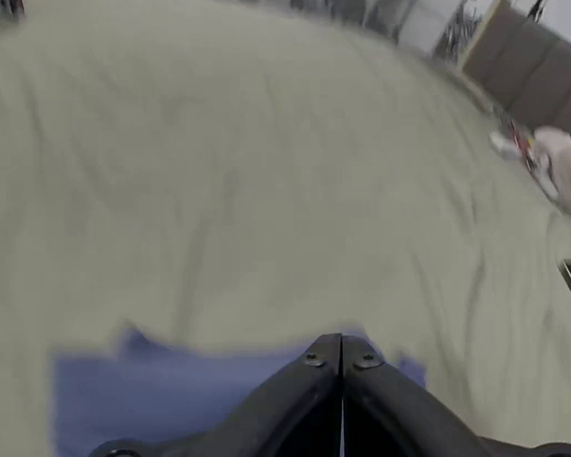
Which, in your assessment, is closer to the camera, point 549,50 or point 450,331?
point 450,331

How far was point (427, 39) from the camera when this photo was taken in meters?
2.304

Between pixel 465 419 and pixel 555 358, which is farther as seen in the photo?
pixel 555 358

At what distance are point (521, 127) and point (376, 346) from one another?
37.43 inches

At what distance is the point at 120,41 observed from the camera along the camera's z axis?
16.75 inches

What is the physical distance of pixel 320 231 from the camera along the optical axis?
287 millimetres

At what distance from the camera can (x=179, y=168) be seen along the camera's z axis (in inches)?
11.38

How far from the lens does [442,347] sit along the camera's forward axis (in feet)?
0.776

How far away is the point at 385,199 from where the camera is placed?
13.53 inches

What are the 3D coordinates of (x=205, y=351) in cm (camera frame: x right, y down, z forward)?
(-5.4, 8.0, 19.5)

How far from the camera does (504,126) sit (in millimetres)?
711

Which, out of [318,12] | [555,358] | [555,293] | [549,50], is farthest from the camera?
[318,12]

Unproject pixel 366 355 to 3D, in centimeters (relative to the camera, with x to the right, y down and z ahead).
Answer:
(2.3, 3.9, 8.8)

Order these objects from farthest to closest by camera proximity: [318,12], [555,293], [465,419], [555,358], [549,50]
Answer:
[318,12] > [549,50] > [555,293] > [555,358] > [465,419]

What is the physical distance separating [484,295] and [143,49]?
0.590 meters

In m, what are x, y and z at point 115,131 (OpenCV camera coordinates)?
(-0.184, -0.097, 0.295)

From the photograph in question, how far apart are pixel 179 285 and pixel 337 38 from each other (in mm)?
815

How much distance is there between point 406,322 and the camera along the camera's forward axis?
0.804 feet

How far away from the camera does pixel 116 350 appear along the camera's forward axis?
17.8 centimetres

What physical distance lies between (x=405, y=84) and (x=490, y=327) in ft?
1.985

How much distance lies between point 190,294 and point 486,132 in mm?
737

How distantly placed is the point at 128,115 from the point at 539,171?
2.667 feet

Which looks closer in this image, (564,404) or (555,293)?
(564,404)
